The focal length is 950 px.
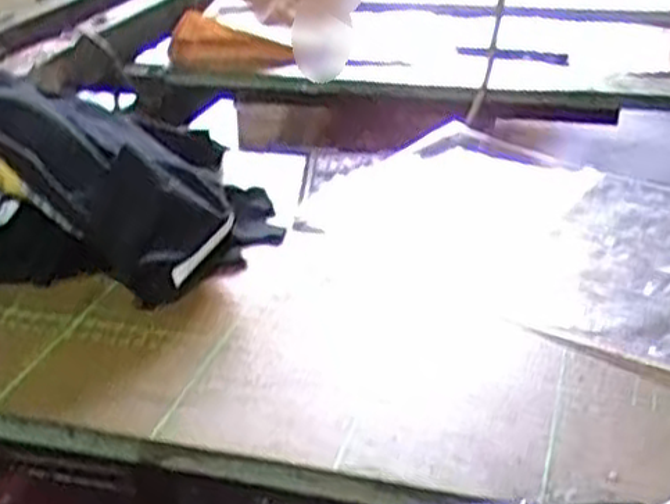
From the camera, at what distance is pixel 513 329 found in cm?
59.6

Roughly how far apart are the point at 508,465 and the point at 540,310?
5.94 inches

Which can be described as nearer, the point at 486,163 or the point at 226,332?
the point at 226,332

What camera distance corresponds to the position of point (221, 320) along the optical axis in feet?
2.057

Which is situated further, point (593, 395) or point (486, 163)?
point (486, 163)

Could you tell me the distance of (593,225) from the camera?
0.736m

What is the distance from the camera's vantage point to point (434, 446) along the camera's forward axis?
0.493 meters

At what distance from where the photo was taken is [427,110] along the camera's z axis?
1246 millimetres

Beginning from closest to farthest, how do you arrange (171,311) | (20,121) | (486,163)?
(171,311) → (20,121) → (486,163)

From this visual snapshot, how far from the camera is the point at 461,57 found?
1.277 meters

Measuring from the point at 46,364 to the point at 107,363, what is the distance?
39 mm

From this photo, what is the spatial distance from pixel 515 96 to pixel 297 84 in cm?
29.8

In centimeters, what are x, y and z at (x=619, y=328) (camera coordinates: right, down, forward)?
(17.8, 4.8, 59.6)

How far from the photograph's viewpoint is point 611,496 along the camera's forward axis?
0.465 m

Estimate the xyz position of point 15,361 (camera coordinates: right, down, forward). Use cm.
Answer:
(-20.3, 7.0, 60.2)

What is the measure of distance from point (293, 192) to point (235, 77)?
22.76 inches

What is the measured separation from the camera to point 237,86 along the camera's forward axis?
1.371m

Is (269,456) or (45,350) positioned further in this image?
(45,350)

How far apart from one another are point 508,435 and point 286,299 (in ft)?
0.676

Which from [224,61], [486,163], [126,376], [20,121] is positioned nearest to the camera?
[126,376]

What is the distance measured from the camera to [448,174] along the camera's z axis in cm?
85.2

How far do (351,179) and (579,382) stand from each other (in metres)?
0.354

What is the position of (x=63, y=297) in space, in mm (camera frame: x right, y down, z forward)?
(-189, 32, 659)
